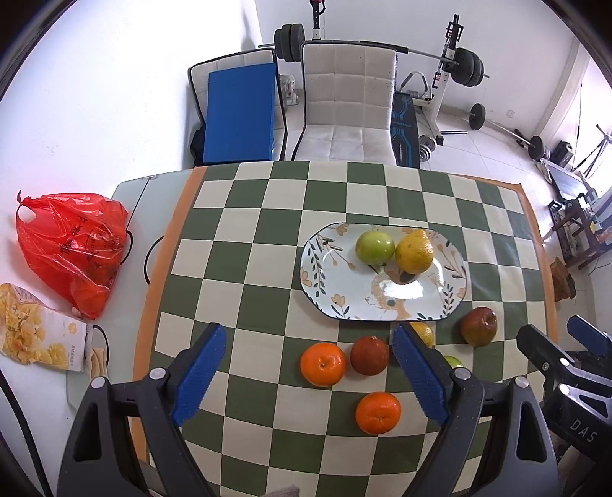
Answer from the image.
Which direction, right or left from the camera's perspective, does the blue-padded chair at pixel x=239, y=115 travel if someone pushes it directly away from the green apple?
Left.

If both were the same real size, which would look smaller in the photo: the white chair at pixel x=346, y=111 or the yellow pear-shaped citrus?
The white chair.

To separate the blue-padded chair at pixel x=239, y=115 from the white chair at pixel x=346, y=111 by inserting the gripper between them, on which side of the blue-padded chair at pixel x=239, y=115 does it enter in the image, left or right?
Right.

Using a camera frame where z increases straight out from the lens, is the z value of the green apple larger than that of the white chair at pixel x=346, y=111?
No.

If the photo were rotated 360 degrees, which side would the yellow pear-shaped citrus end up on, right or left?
Right.

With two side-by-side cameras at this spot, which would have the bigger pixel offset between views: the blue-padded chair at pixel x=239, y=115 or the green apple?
The green apple.

